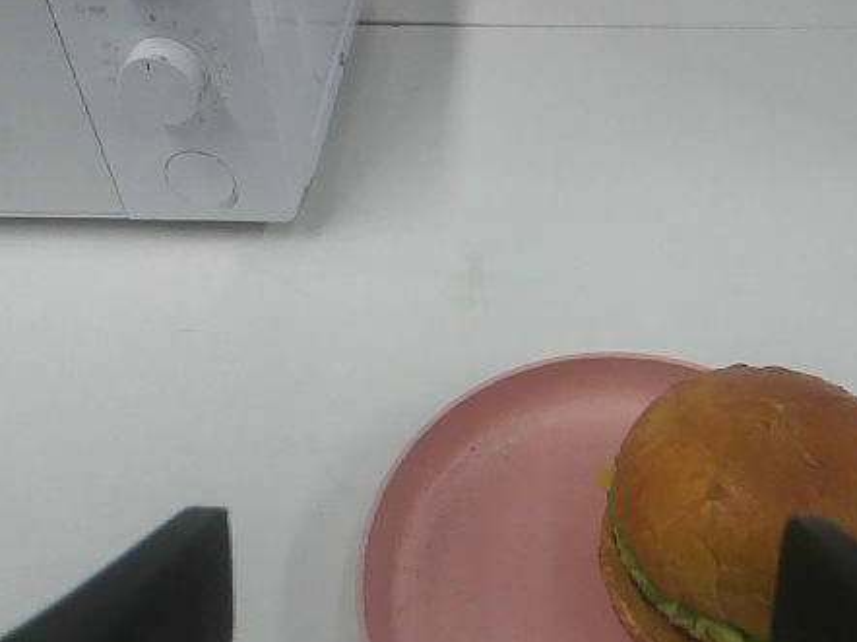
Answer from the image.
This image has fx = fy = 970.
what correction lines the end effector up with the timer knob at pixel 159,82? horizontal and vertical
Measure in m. 0.155 m left / 0.017 m up
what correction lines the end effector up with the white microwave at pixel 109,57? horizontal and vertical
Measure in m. 0.181 m left / 0.027 m up
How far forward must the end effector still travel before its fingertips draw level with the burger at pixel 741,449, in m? approximately 0.180 m
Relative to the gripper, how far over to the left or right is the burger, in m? 0.079 m right
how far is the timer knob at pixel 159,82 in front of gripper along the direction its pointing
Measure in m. approximately 0.361 m
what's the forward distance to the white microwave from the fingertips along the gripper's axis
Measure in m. approximately 0.376 m
